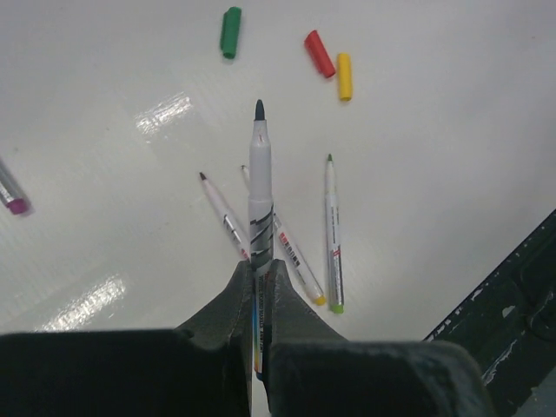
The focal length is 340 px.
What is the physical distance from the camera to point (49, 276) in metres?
0.231

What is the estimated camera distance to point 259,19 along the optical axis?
29.4cm

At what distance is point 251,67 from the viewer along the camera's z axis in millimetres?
288

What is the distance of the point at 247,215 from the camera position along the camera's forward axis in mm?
273

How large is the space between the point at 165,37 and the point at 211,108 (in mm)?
67

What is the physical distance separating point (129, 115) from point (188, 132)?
1.75 inches

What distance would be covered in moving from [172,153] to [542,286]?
1.265 ft

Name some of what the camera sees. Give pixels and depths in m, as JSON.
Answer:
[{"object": "grey-white pen", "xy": [260, 188], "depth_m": 0.126}]

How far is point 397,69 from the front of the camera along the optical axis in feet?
1.079

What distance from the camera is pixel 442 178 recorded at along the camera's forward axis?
33.1 centimetres

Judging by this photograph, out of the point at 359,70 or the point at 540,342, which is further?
the point at 540,342

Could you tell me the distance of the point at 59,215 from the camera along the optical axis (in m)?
0.236

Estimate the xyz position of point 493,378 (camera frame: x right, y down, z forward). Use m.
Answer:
(0.201, 0.159, 0.318)

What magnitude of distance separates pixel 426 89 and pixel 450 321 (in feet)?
0.745

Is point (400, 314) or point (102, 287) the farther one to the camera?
point (400, 314)

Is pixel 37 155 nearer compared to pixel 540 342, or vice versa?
pixel 37 155

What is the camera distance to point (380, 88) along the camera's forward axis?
0.321 meters

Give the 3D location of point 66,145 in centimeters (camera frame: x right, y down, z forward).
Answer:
(-15.6, -4.8, 24.2)
